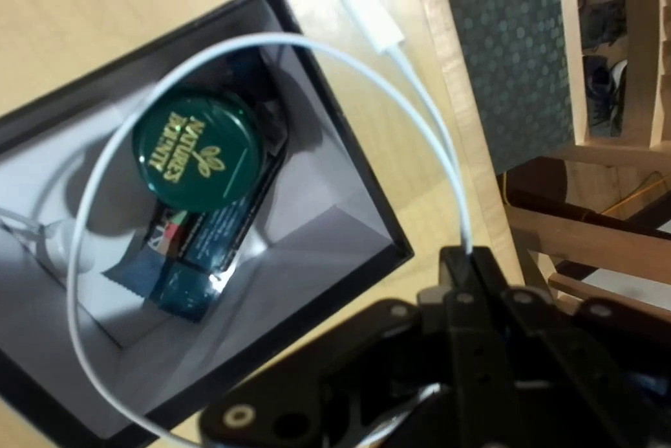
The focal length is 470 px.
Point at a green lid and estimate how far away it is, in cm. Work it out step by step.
Position in the image: (198, 144)
Edge pixels: (198, 89), (198, 211)
Apparent size = 211 - 89 = 122 px
Real size ~ 4.1 cm
Depth = focal length * real size / apparent size = 470 * 4.1 / 122 = 15.8 cm
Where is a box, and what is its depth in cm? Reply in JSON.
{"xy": [324, 245], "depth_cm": 25.8}
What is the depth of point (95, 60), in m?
0.236
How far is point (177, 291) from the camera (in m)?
0.247
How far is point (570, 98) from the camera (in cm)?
75.5
